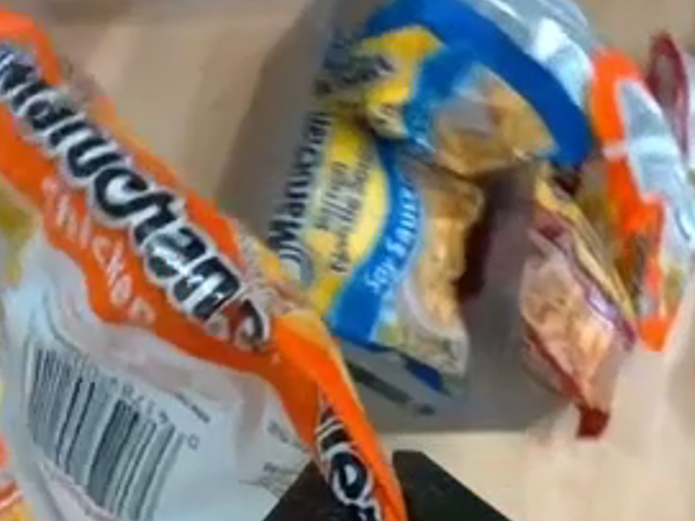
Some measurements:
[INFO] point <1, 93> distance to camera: 11 cm
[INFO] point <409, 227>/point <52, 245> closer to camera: point <52, 245>
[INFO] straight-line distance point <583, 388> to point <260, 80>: 22 cm
